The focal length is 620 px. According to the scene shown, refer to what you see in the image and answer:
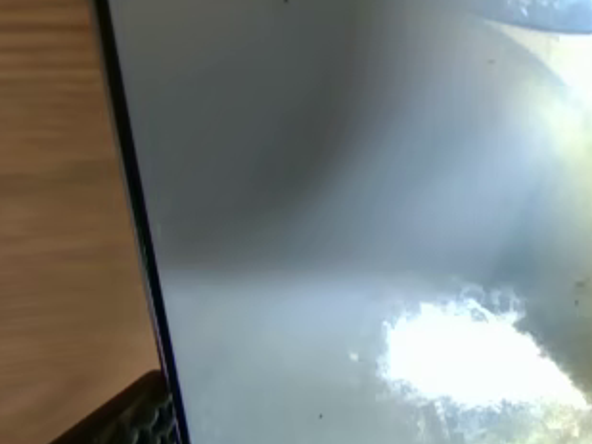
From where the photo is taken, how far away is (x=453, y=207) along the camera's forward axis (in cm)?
7.6

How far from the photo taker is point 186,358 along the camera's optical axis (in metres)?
0.091

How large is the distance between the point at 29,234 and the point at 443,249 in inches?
7.61

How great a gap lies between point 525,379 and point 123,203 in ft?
0.577

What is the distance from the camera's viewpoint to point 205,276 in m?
0.085

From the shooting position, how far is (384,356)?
87 millimetres

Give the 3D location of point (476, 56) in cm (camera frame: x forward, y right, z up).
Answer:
(6.8, 2.0, 1.9)

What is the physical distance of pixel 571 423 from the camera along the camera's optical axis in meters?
0.087

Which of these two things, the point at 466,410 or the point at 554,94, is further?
the point at 466,410

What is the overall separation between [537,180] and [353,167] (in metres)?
0.023

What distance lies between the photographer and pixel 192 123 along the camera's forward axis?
7.6cm

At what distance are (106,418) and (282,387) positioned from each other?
0.075 feet

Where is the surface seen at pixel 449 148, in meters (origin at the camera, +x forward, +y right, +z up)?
(0.073, 0.019, 0.009)

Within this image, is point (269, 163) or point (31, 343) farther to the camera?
point (31, 343)

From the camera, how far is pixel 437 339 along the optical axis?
3.33 inches

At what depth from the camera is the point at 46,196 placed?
9.06 inches

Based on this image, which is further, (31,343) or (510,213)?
(31,343)

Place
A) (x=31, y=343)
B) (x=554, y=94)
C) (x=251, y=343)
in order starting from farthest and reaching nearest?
(x=31, y=343)
(x=251, y=343)
(x=554, y=94)

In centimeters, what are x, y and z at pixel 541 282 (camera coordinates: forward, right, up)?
(7.8, 3.2, -0.8)

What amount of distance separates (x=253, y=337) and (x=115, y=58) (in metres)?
0.040

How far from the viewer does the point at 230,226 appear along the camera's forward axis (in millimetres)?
82

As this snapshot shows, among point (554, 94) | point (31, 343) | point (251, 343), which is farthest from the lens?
point (31, 343)
